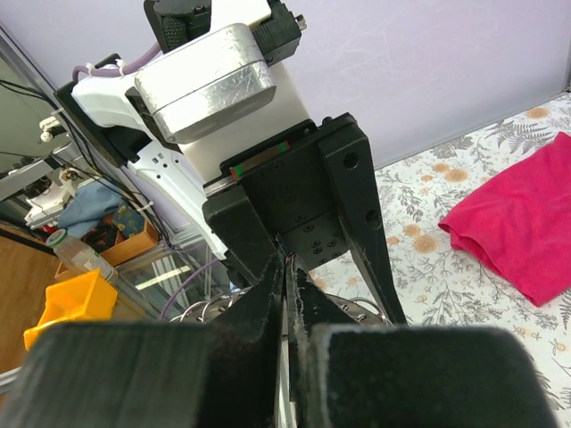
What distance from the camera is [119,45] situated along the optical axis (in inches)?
23.72

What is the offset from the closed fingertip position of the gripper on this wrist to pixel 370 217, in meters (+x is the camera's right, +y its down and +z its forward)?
(0.040, -0.019, 0.018)

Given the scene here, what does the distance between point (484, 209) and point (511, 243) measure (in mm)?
79

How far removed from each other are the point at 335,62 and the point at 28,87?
0.573 metres

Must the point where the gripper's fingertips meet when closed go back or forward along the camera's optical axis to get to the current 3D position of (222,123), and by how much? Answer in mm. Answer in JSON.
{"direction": "back", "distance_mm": 29}

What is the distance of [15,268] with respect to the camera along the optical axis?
167.0cm

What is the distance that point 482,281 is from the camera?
0.509 m

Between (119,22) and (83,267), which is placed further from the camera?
(83,267)

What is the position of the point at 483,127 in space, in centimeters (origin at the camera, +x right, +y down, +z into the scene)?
(43.2, -20.2, 76.9)

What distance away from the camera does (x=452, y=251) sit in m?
0.562

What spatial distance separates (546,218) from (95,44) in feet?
2.579

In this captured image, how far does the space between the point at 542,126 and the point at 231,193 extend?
77.5 centimetres

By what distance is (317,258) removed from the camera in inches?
8.61

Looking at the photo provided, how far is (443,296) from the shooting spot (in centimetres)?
51.5

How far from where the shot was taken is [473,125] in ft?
2.711

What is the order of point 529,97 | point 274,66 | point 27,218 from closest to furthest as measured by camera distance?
point 274,66
point 529,97
point 27,218

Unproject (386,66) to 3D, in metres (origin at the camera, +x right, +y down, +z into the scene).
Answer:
(0.201, -0.311, 0.712)

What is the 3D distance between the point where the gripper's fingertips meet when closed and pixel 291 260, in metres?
0.015

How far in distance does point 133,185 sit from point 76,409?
83.1 cm

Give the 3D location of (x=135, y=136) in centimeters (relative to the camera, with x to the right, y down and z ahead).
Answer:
(-20.9, -11.1, 47.4)

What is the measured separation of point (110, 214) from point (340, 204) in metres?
0.954

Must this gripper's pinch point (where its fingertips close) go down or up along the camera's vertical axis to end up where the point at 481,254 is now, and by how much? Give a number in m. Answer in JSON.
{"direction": "down", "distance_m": 0.036}

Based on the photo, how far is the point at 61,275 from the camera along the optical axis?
0.833m

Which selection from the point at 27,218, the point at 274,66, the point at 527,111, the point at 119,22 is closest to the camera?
the point at 274,66

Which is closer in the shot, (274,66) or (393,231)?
(274,66)

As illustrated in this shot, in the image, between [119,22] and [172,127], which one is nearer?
[172,127]

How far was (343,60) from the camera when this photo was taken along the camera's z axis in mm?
693
